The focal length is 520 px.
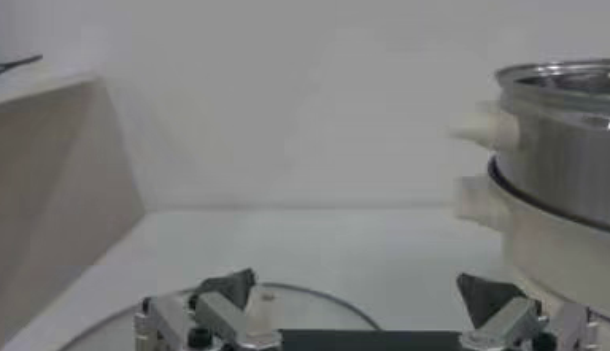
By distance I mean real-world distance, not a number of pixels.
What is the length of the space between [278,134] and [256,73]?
8.7cm

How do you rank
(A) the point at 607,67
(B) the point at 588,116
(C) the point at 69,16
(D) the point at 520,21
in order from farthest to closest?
(C) the point at 69,16
(D) the point at 520,21
(A) the point at 607,67
(B) the point at 588,116

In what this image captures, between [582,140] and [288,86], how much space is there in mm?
470

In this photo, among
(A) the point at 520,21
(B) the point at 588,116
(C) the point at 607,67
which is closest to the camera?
(B) the point at 588,116

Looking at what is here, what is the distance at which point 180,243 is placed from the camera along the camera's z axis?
0.66 m

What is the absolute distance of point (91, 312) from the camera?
0.53m

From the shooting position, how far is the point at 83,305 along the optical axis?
0.54 meters

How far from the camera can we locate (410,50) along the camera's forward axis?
674 mm

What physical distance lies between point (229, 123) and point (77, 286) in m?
0.28

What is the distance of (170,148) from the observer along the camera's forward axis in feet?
2.47

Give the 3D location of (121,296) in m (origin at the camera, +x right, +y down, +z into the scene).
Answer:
(-0.187, 0.123, 0.553)

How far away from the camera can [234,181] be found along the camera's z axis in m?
0.75

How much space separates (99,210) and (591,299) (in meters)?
0.68

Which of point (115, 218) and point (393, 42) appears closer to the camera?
point (393, 42)

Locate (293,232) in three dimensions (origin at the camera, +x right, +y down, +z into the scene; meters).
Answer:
(-0.014, 0.071, 0.661)

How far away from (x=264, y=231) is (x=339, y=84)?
216mm

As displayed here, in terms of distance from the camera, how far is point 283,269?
1.907 ft

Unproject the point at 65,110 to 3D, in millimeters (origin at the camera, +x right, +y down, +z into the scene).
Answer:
(-336, -92, 753)

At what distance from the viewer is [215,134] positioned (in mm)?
738

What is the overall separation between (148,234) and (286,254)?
20.0 centimetres

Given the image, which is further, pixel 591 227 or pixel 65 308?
pixel 65 308

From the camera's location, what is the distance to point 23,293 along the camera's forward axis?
84.9 centimetres

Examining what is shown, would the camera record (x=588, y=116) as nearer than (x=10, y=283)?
Yes
